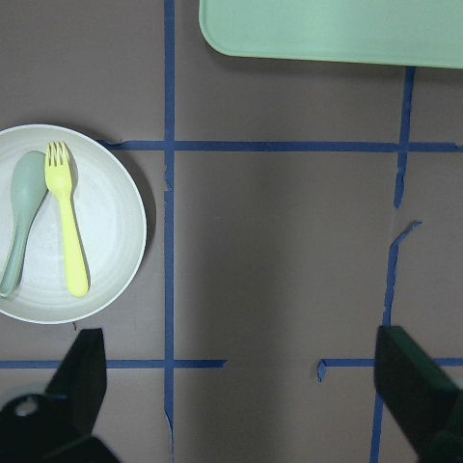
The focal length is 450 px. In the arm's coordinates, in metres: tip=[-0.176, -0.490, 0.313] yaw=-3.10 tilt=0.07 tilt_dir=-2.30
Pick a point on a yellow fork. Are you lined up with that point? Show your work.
Yellow fork: at (68, 232)
Going straight down, the gripper lands at: (210, 219)
Offset right in the picture ≈ -0.144 m
Offset up in the picture ≈ -0.008 m
Picture right, in the arm's axes = (cos(yaw), sin(yaw)) = (cos(-3.10), sin(-3.10)) = (-0.999, -0.042)
Picture up, in the arm's axes = (-sin(yaw), cos(yaw)) = (0.042, -0.999)
Move = offset right × picture right + offset up × picture up = -0.144 × (-0.999, -0.042) + (-0.008) × (0.042, -0.999) = (0.144, 0.014) m
Goal = tip + move = (-0.176, -0.490) + (0.144, 0.014) = (-0.032, -0.476) m
Length of the move = √(0.144² + 0.014²) = 0.145 m
Lined up (within 0.02 m)? 0.145 ≥ 0.02, so no
